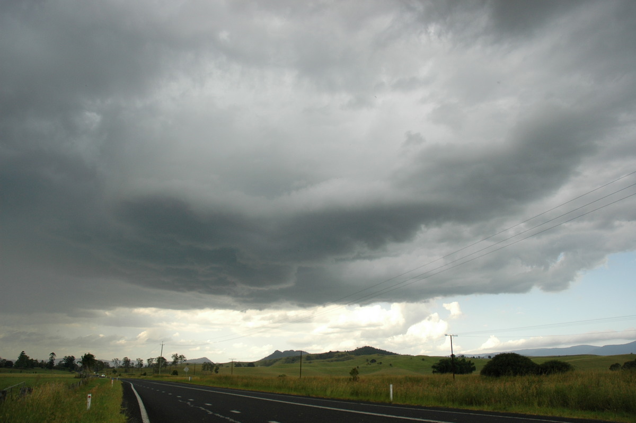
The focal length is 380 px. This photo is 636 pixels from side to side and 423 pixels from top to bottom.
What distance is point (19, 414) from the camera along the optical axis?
12805mm

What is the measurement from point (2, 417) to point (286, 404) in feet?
42.5

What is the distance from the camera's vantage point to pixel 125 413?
1911 centimetres

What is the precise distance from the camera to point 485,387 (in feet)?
77.1

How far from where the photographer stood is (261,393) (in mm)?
35375

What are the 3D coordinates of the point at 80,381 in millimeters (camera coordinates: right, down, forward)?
(-33911, 24363, 53969)

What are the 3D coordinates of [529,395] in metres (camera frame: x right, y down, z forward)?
(12.00, 10.46, 21.44)

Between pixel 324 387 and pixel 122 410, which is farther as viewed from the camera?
pixel 324 387

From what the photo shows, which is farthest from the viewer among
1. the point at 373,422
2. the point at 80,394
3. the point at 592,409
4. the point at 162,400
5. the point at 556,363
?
the point at 556,363

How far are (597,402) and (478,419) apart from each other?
9972 millimetres

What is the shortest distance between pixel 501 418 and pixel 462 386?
1202cm

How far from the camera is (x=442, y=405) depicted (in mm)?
21500

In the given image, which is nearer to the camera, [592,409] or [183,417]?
[183,417]

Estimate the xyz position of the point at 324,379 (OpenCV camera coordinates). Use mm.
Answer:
(714, 19651, 44219)

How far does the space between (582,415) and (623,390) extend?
3988 millimetres

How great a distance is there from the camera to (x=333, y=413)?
16312mm

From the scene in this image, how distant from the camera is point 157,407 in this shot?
22.5 meters

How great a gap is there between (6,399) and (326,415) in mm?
12507

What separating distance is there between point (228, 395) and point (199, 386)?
2701 cm

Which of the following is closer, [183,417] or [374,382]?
[183,417]

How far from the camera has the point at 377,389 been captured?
29.1 m

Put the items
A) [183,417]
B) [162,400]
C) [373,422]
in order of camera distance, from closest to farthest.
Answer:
[373,422] → [183,417] → [162,400]

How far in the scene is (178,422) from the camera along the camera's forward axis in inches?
579
